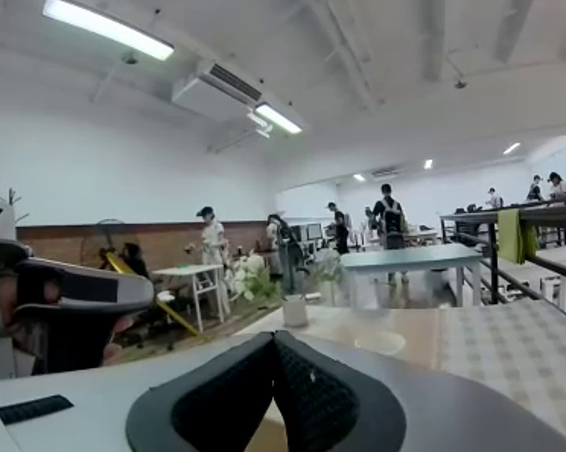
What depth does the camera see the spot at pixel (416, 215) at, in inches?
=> 160.4
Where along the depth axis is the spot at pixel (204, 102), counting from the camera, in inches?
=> 101.7
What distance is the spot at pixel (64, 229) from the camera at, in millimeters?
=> 2024
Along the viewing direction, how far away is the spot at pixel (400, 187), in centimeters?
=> 423.2
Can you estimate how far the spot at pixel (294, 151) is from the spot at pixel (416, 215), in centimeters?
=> 274.2
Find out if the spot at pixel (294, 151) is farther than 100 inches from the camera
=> yes
